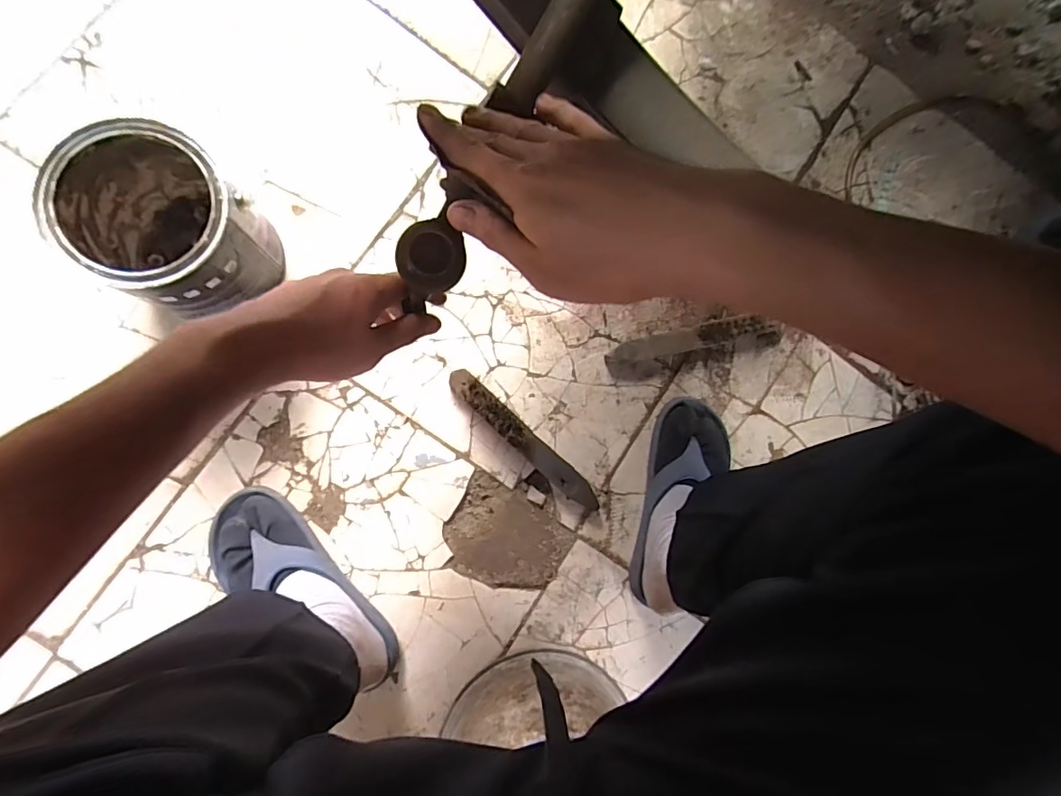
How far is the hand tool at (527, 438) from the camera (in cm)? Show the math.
Edges: (450, 374), (599, 509)
True span across the view ≈ 24.5 cm
Apparent span = √((599 − 450)² + (509 − 374)²) = 201 px
Focal length ≈ 500 px
Depth = focal length × true span / apparent span = 500 × 24.5 / 201 = 60.9 cm
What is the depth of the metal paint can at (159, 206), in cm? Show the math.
Edges: (63, 139), (258, 297)
True span across the view ≈ 25.7 cm
Apparent span = √((258 − 63)² + (297 − 139)²) = 251 px
Depth = focal length × true span / apparent span = 500 × 25.7 / 251 = 51.2 cm
